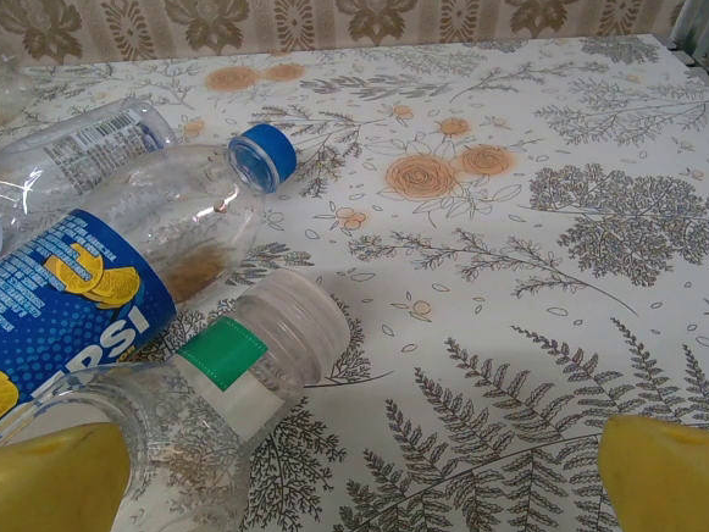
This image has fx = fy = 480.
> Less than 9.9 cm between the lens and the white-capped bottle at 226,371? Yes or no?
No.
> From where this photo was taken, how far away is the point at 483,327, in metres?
0.203 m.
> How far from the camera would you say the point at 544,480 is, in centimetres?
16.1 cm.
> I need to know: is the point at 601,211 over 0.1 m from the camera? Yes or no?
Yes.
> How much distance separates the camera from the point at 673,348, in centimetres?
19.2 cm.
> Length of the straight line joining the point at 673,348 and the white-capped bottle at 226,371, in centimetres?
17.5 cm.
